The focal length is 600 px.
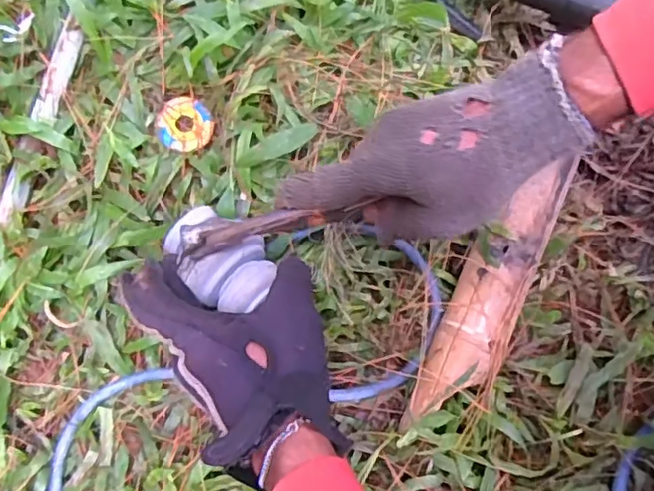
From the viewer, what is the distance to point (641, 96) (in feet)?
1.036

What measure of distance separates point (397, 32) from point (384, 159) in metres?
0.249

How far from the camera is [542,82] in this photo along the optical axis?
0.334 meters

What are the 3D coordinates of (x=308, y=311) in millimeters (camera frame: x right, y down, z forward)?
(-13, 46, 418)

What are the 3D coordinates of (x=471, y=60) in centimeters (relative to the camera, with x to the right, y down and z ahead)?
(13.2, -16.9, 54.9)

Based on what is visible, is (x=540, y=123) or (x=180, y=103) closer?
(x=540, y=123)

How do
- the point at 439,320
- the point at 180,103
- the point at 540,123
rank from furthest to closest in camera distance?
the point at 180,103 → the point at 439,320 → the point at 540,123

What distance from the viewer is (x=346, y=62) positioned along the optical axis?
53.9 cm

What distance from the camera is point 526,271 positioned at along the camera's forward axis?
47.8 cm

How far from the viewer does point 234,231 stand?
422 mm

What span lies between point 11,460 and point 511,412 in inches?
15.84

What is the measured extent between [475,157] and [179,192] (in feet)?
0.908

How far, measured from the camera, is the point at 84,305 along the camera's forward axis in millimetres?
495

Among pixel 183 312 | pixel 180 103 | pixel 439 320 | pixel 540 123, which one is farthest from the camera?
pixel 180 103

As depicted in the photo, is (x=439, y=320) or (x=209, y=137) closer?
(x=439, y=320)

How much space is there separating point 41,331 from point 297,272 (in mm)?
229

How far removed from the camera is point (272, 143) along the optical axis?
1.620ft

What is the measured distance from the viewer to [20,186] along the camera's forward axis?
0.506 meters

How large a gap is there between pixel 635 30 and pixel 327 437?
293 mm

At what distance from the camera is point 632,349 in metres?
0.488

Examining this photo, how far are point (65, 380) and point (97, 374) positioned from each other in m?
0.025

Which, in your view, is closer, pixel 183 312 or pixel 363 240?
pixel 183 312

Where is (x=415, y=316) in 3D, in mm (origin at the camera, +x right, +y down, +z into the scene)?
(73, 59, 496)
